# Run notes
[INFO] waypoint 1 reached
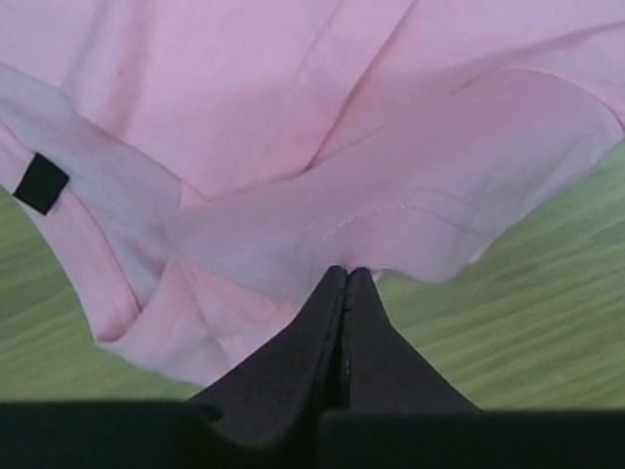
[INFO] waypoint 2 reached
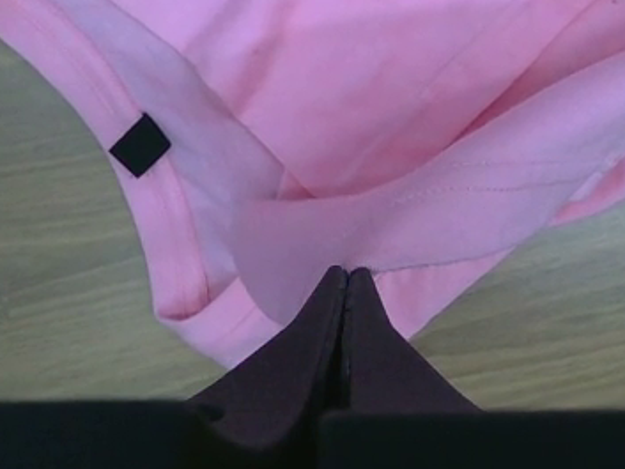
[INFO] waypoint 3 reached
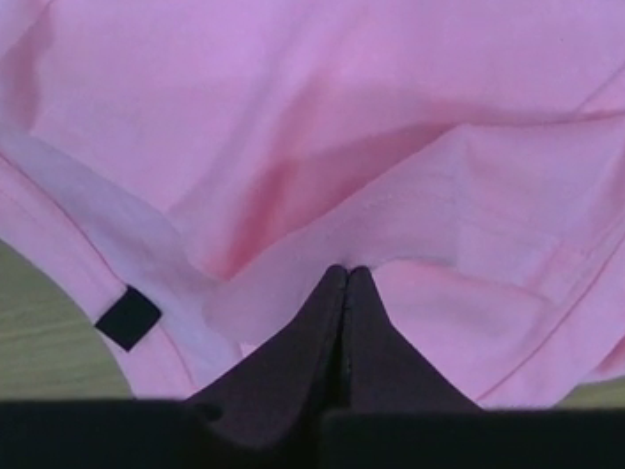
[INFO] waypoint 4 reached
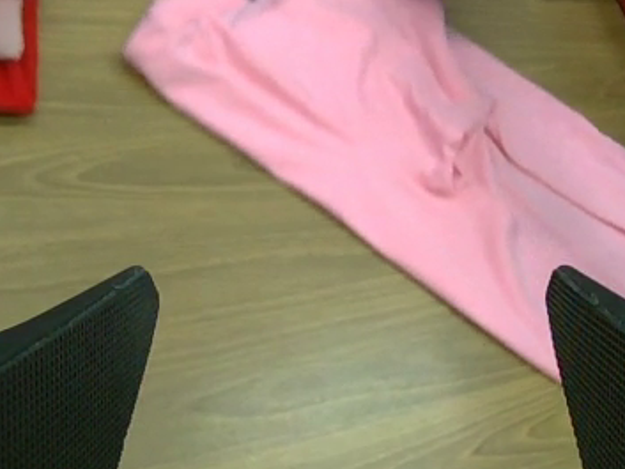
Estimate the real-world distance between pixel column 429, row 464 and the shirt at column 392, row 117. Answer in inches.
9.7 inches
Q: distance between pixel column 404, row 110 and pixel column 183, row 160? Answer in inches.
7.0 inches
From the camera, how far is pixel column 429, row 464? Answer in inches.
16.5 inches
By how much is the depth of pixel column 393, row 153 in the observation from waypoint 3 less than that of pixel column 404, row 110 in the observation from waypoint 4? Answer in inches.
11.7 inches
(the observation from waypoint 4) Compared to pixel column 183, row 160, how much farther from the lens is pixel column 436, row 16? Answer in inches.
4.8 inches
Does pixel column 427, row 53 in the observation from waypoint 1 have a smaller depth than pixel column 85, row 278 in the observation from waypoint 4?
yes
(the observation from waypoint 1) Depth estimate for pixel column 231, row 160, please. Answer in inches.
11.4 inches
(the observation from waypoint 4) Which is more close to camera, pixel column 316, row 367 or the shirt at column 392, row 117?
pixel column 316, row 367
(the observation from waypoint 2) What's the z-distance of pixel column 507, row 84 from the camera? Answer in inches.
10.7 inches
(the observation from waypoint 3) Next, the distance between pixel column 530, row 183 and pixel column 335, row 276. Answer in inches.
4.5 inches
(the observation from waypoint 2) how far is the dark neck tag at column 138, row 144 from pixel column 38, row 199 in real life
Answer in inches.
1.9 inches
